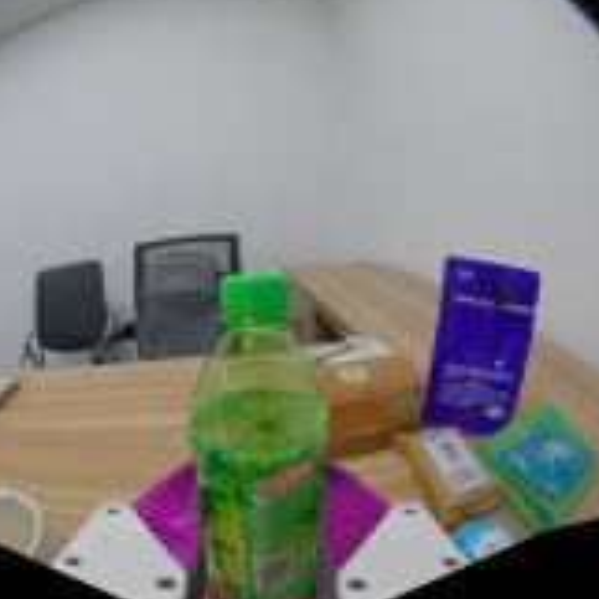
> Depth reading at the glossy purple pouch near <481, 340>?
A) 481 mm
B) 729 mm
C) 209 mm
D) 317 mm
D)
> Need depth of the green plastic bottle near <258, 437> from the camera.
A) 43 mm
B) 89 mm
C) 21 mm
B)
> Tell which is farther away: point <24, 440> or the wooden bench near <65, 418>.
A) point <24, 440>
B) the wooden bench near <65, 418>
B)
> Depth to point <191, 72>, please.
A) 119 mm
B) 564 mm
C) 259 mm
D) 1227 mm
D)
